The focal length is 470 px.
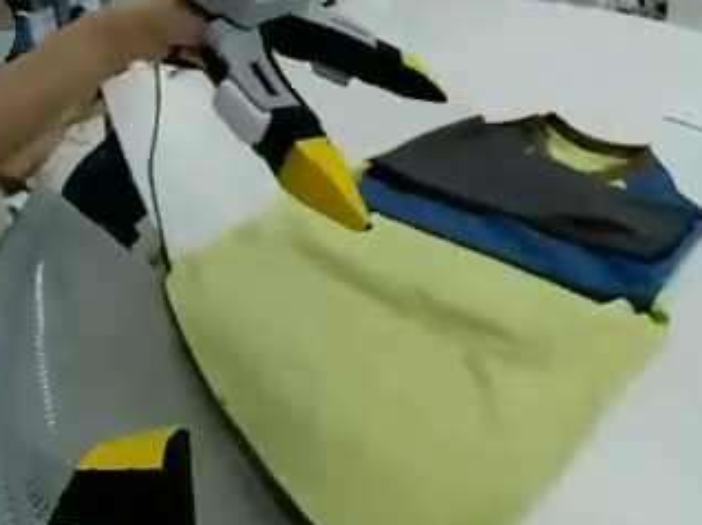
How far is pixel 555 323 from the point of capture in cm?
28.8

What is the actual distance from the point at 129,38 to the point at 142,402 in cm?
25.0

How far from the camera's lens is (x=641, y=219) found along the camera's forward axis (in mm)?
330

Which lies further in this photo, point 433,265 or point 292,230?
point 292,230

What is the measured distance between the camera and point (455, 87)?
667 mm

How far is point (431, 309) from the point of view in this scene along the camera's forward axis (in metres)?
0.326

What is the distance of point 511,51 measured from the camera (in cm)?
76.9

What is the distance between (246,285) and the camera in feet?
1.294

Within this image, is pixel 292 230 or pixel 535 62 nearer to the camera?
pixel 292 230

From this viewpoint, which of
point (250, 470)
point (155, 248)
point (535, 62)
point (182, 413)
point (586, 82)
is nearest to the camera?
point (250, 470)

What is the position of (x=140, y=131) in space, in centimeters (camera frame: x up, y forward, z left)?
(24.5, 83.8, 43.0)

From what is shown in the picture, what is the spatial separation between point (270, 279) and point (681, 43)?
37.31 inches

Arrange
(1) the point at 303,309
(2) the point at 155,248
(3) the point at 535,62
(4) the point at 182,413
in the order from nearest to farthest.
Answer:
(4) the point at 182,413
(1) the point at 303,309
(2) the point at 155,248
(3) the point at 535,62

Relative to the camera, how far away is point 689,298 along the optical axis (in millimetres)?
273

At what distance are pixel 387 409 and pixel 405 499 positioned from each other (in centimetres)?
6.2

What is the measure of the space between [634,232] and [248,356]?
31.2cm

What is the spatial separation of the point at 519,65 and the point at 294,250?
1.796 feet

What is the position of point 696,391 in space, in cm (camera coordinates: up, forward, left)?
(-8.5, 22.0, -20.4)

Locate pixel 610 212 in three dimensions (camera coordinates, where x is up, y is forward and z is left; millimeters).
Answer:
(41, 347, -216)

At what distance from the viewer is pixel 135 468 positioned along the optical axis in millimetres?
90

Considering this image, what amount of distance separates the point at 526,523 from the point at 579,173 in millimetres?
336

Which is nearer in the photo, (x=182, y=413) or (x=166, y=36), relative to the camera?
(x=166, y=36)

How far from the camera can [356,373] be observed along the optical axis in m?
0.302
